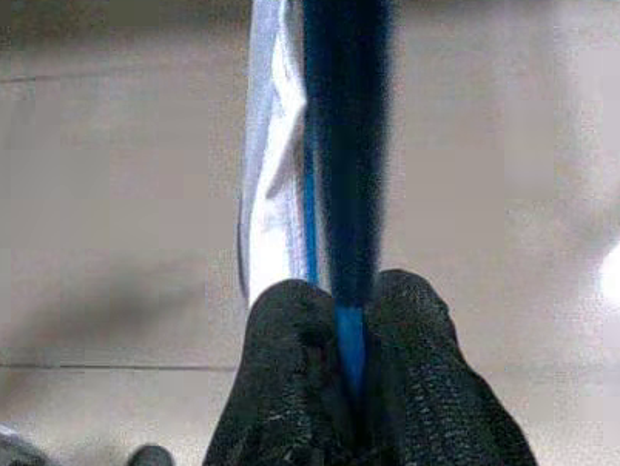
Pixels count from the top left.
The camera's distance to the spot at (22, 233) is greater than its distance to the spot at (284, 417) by 90.9 centimeters.
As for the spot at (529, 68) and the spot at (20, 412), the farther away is the spot at (529, 68).
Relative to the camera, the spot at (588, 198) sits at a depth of 86.9 centimeters.
